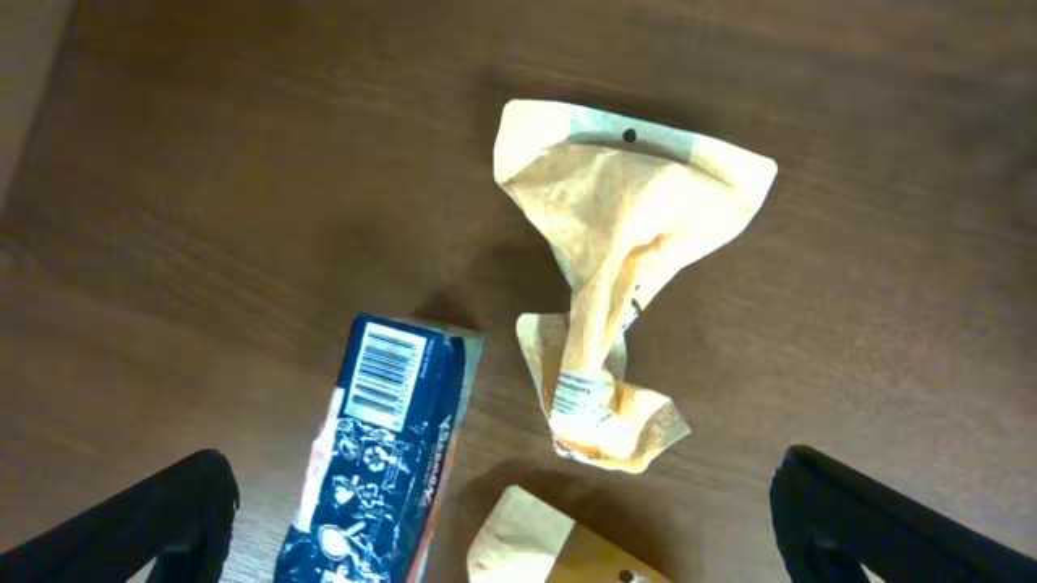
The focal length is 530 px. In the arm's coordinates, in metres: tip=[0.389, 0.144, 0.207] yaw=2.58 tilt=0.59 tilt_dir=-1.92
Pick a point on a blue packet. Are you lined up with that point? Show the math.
Blue packet: at (358, 540)
Where the gripper would land: (562, 404)
Offset right in the image ≈ -0.095 m
Offset up in the image ≈ -0.065 m
Image right, in the arm's axes = (cos(yaw), sin(yaw)) = (cos(2.58), sin(2.58)) = (-0.846, 0.533)
Image up, in the arm's axes = (-sin(yaw), cos(yaw)) = (-0.533, -0.846)
Move = offset right × image right + offset up × image up = -0.095 × (-0.846, 0.533) + (-0.065) × (-0.533, -0.846) = (0.115, 0.004) m
New position = tip + move = (0.389, 0.144) + (0.115, 0.004) = (0.504, 0.148) m
Length of the move = √(0.115² + 0.004²) = 0.115 m
Lined up (within 0.02 m)? 0.115 ≥ 0.02, so no
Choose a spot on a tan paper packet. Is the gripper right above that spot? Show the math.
Tan paper packet: at (639, 193)
Where the gripper would land: (562, 404)
Offset right in the image ≈ 0.037 m
Offset up in the image ≈ 0.103 m
Image right, in the arm's axes = (cos(yaw), sin(yaw)) = (cos(2.58), sin(2.58)) = (-0.846, 0.533)
Image up, in the arm's axes = (-sin(yaw), cos(yaw)) = (-0.533, -0.846)
Move = offset right × image right + offset up × image up = 0.037 × (-0.846, 0.533) + 0.103 × (-0.533, -0.846) = (-0.086, -0.067) m
New position = tip + move = (0.389, 0.144) + (-0.086, -0.067) = (0.303, 0.077) m
Length of the move = √((-0.086)² + (-0.067)²) = 0.109 m
Lined up (within 0.02 m)? 0.109 ≥ 0.02, so no
